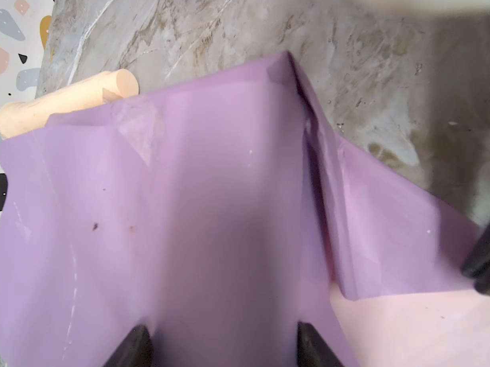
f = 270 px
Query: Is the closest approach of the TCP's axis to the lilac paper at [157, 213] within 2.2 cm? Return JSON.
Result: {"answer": false}
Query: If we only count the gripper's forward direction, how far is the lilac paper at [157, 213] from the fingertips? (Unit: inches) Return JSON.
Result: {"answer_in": 1}
